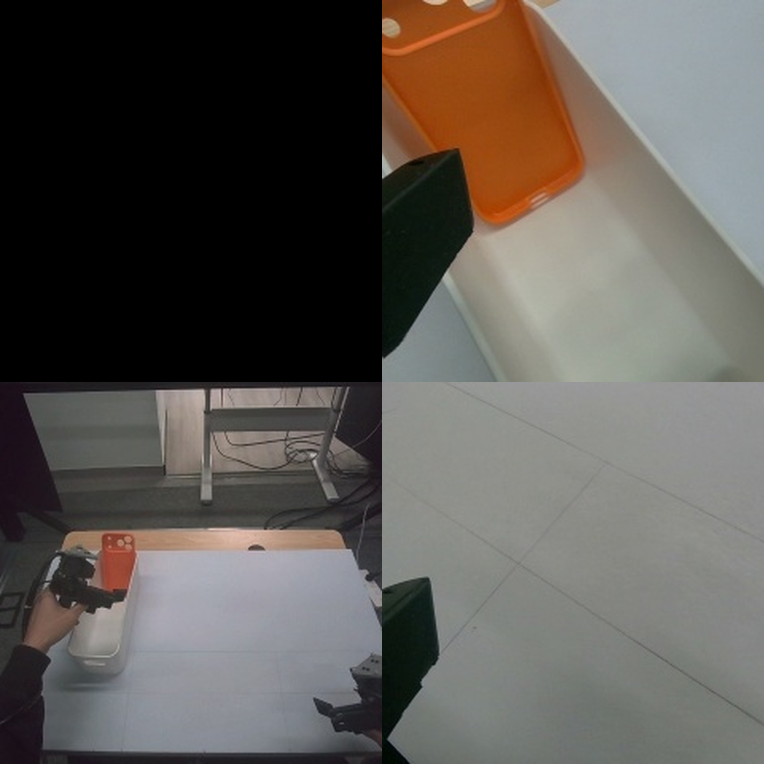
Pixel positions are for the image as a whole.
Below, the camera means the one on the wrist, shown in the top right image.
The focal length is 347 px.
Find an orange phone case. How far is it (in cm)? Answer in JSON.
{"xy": [479, 120], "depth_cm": 18.7}
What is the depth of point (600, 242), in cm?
22.2
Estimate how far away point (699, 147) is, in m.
0.258
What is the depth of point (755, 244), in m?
0.232
